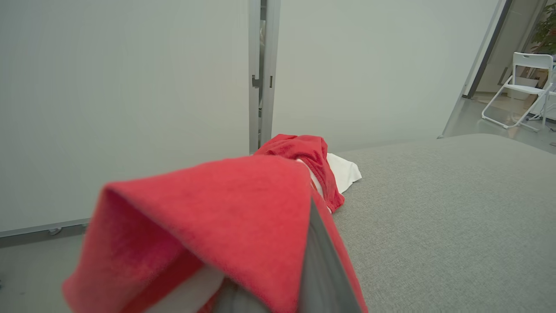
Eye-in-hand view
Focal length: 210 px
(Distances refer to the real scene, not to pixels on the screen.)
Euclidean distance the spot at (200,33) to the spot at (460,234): 68 cm
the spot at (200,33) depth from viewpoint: 54 cm
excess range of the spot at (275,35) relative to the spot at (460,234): 29 cm
